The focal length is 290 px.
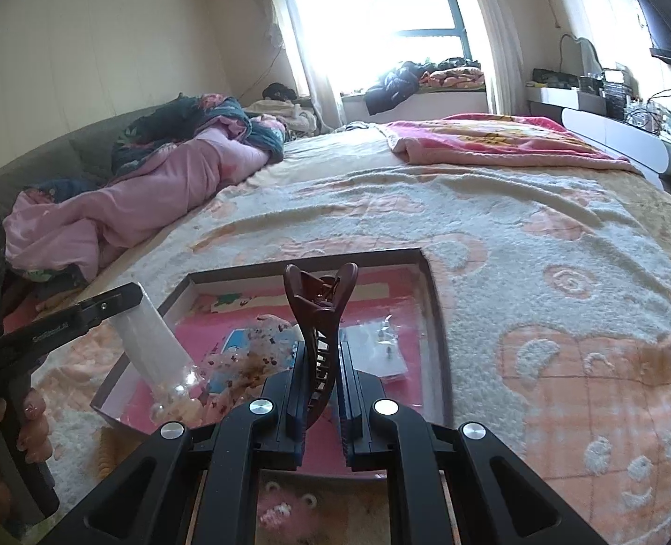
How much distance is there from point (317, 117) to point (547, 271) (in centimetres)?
241.9

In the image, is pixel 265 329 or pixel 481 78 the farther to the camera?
pixel 481 78

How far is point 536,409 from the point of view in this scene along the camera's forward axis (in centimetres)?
15.1

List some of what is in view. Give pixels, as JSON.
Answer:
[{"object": "small clear packet", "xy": [376, 347]}, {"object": "blue card", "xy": [241, 343]}]

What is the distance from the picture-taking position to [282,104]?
209.3 centimetres

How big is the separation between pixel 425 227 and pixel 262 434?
38.8cm

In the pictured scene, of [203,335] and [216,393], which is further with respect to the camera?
[203,335]

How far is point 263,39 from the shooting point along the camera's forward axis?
2.074 m

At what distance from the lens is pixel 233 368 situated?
213mm

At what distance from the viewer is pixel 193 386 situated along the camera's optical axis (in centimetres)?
20.0

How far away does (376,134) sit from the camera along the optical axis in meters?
1.251

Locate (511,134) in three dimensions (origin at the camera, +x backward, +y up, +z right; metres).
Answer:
(-0.803, 0.497, 0.637)

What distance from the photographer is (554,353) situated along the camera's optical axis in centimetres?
18.1

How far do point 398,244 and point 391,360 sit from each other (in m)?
0.208

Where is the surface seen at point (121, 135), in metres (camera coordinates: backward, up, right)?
(-0.890, 0.610, -0.921)

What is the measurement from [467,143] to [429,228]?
42.6 cm

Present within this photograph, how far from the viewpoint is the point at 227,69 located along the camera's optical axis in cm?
230.2

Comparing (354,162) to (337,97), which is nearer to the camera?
(354,162)
